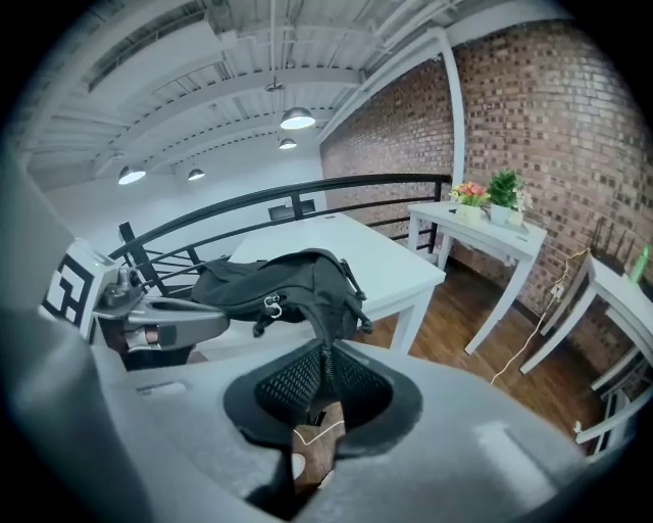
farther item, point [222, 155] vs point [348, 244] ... Point [222, 155]
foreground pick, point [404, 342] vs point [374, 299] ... Point [374, 299]
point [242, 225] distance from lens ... 5.35 m
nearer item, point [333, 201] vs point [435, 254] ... Point [435, 254]
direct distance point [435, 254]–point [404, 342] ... 1.63 m
